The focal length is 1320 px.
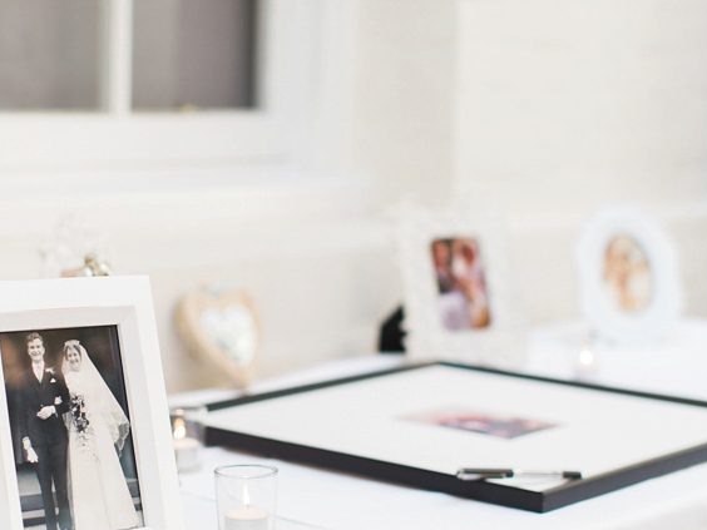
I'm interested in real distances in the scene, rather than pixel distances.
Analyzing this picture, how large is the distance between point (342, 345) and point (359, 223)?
0.80ft

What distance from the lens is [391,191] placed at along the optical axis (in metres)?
2.45

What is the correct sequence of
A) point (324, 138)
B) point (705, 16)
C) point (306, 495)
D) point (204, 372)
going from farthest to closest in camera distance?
point (705, 16), point (324, 138), point (204, 372), point (306, 495)

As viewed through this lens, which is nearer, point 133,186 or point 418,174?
point 133,186

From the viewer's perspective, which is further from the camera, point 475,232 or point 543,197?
point 543,197

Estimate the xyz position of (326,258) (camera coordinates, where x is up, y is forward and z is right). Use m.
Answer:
(0.01, 2.14, -0.04)

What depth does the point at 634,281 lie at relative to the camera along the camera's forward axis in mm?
2383

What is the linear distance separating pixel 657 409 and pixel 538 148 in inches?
39.1

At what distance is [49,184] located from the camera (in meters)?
2.00

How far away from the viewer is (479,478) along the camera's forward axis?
1345 mm

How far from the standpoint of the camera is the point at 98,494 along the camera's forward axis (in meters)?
1.05

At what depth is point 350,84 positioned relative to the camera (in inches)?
93.7

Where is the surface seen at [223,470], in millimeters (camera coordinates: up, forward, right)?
(-188, 1198, -119)

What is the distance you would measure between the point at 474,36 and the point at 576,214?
0.45m

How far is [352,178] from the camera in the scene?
7.83ft

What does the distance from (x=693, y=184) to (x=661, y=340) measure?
81cm

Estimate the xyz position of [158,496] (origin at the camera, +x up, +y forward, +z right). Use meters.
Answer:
(-0.19, 1.07, -0.16)

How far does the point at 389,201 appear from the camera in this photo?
96.3 inches

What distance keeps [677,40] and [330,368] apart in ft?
4.31

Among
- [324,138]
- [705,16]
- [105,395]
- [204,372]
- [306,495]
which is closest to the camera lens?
[105,395]

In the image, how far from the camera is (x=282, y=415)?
5.32 ft

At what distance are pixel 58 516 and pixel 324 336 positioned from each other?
3.76 feet

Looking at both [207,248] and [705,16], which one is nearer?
[207,248]
